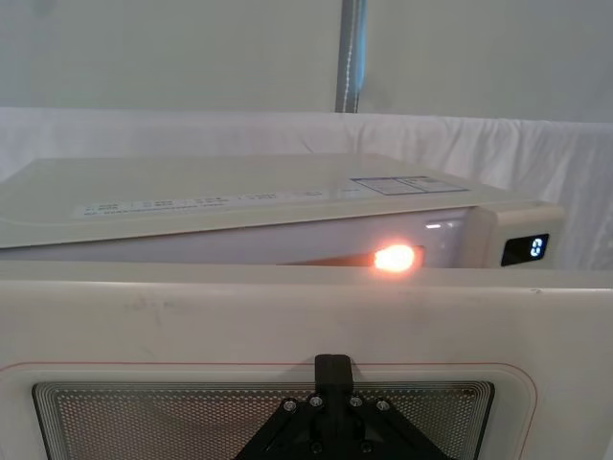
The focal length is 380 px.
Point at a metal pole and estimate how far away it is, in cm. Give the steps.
Position in the image: (351, 53)
Edges: (338, 55), (365, 57)
Size in the image = √((365 − 338)² + (57 − 55)²) = 27 px
True size ≈ 6.0 cm
Distance = focal length × true size / size in the image = 380 × 6.0 / 27 = 84.4 cm
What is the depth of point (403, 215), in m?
0.272
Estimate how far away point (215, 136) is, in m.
0.529
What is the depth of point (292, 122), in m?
0.569
